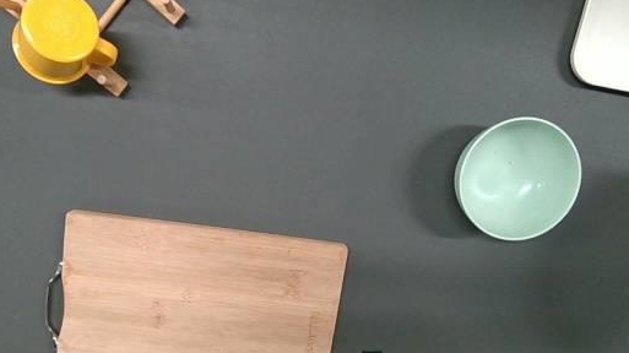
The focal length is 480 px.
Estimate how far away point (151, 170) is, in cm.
55.6
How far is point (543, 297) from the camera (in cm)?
59.3
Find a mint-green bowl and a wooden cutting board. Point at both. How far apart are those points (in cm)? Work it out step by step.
Mint-green bowl: pixel (516, 179), depth ≈ 55.7 cm
Wooden cutting board: pixel (195, 320), depth ≈ 57.3 cm
Offset across the image ≈ 41.7 cm
Depth offset = 57.3 − 55.7 = 1.6 cm
Distance = √(offset across the image² + depth offset²) = √(41.7² + 1.6²) = 41.7 cm
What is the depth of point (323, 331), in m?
0.577
